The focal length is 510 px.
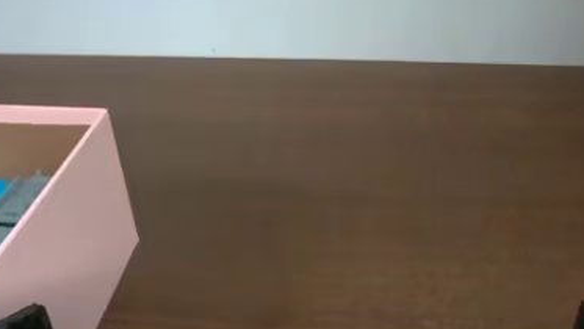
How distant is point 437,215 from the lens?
0.38 metres

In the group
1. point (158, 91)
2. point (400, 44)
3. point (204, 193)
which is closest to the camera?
point (204, 193)

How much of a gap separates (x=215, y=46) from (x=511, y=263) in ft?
1.36

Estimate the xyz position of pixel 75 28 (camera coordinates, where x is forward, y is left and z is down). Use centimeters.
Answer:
(60.2, 25.7, -16.2)

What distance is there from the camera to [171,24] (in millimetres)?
596

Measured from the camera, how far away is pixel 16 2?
1.922ft

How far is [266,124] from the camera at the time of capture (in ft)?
1.61

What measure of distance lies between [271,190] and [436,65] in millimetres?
308

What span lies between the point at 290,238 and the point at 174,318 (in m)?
0.10

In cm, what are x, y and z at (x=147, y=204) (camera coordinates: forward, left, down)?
(39.2, 11.0, 3.0)

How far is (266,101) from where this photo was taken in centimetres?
52.9

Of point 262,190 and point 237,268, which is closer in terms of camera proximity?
point 237,268

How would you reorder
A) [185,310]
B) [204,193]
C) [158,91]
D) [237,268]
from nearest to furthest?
[185,310] → [237,268] → [204,193] → [158,91]

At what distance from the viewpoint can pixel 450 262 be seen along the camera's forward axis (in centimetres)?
34.2

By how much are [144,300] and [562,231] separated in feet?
0.96

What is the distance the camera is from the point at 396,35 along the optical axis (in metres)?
0.59

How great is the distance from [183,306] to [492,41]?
0.47 meters

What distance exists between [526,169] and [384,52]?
0.24 meters

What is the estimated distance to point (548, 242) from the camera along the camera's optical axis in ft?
1.17

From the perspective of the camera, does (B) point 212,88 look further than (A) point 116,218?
Yes

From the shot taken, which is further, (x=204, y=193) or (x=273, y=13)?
(x=273, y=13)

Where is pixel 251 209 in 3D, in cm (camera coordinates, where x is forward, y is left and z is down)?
(38.7, 3.1, 3.3)

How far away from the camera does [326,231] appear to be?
14.45 inches
